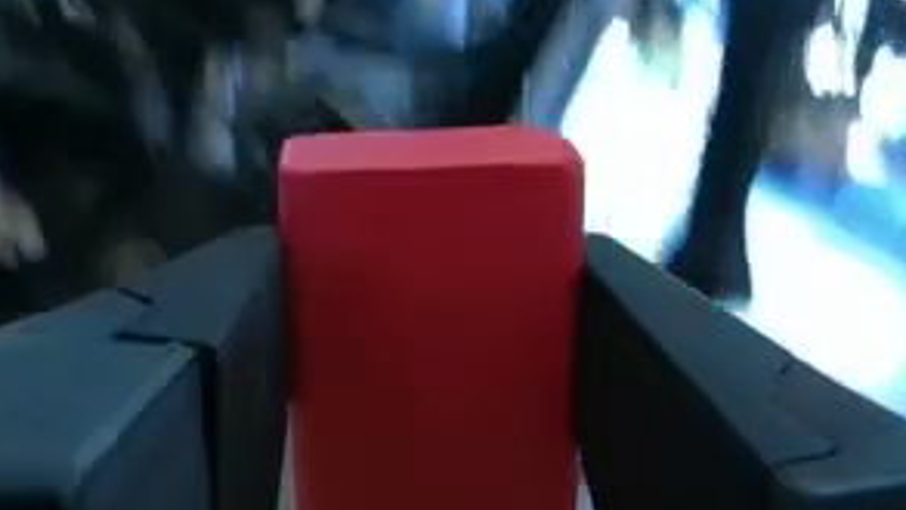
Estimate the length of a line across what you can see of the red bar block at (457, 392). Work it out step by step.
Physical size ≈ 2.6 cm
Endpoints: (295, 392), (570, 392)
Size in the image = 570 − 295 = 275 px
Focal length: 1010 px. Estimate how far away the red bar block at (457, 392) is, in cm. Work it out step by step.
Depth = focal length × physical size ÷ size in the image = 1010 × 2.6 ÷ 275 = 9.5 cm
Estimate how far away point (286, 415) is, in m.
0.098
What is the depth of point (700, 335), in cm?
7.9
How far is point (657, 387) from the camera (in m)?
0.076
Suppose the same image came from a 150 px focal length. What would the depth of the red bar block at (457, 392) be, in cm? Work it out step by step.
Depth = focal length × physical size ÷ size in the image = 150 × 2.6 ÷ 275 = 1.4 cm
